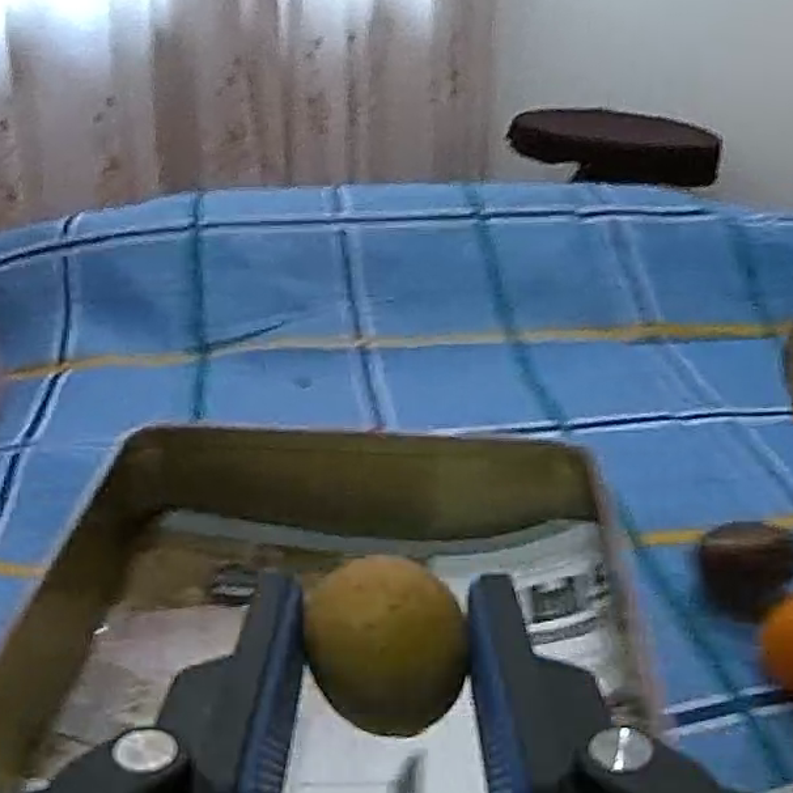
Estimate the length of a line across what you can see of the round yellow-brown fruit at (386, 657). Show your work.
Physical span: about 2.8 cm
Opposite edges: (385, 552), (388, 737)
Apparent span = sqrt((388 - 385)^2 + (737 - 552)^2) = 185 px
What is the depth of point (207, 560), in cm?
25.6
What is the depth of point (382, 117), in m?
2.027
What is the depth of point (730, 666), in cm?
21.5
